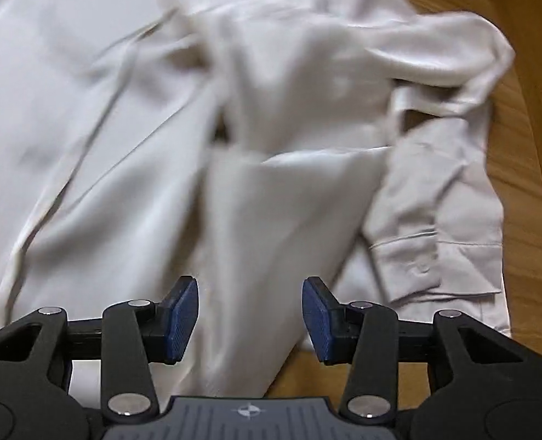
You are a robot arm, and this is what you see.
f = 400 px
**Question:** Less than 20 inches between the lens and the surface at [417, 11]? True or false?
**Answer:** True.

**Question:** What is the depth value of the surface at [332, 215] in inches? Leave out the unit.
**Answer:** 9

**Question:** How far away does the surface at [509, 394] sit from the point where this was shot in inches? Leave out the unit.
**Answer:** 2

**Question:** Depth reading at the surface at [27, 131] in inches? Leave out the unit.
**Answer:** 8

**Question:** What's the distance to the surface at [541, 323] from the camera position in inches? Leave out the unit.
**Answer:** 11

